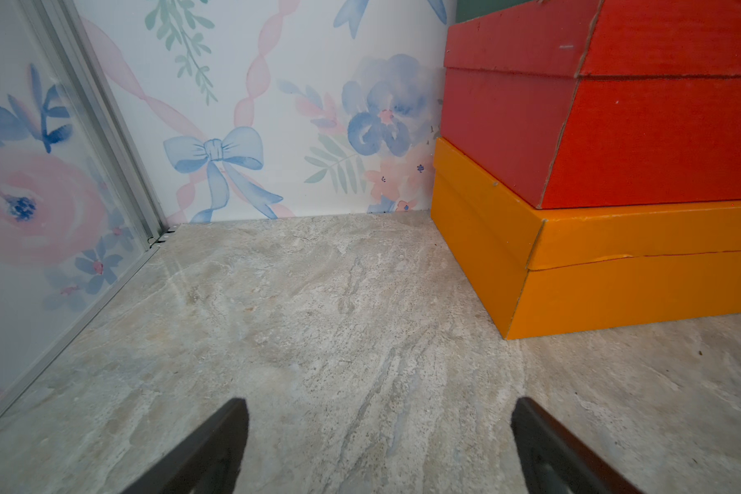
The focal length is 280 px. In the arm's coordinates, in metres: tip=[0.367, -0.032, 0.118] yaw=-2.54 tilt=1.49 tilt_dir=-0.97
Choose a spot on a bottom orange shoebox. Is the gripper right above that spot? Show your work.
Bottom orange shoebox: at (573, 269)
Going straight down, the gripper lands: below the image
Gap right in the image ≈ 0.149 m
Gap up in the image ≈ 0.122 m
Image right, in the arm's axes = (cos(yaw), sin(yaw)) = (cos(-2.54), sin(-2.54)) = (-0.824, -0.566)
Image up, in the arm's axes = (-sin(yaw), cos(yaw)) = (0.566, -0.824)
Move = gap right × image right + gap up × image up = 0.149 × (-0.824, -0.566) + 0.122 × (0.566, -0.824) = (-0.054, -0.185) m
Target = tip + move = (0.367, -0.032) + (-0.054, -0.185) = (0.313, -0.217) m
Length of the move = √((-0.054)² + (-0.185)²) = 0.193 m
Lined up (within 0.02 m)? 0.193 ≥ 0.02, so no
